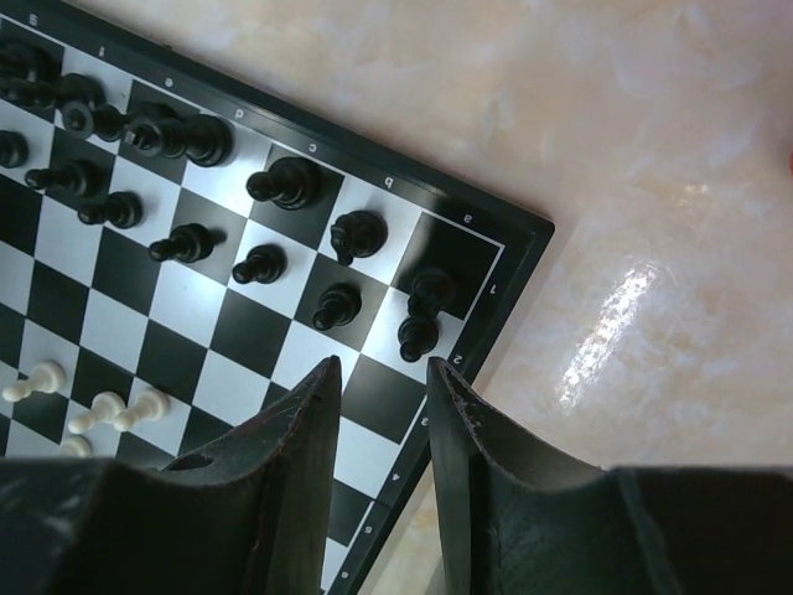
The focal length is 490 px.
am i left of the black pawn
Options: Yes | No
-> Yes
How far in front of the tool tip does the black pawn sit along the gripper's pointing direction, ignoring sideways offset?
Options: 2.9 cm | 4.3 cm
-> 2.9 cm
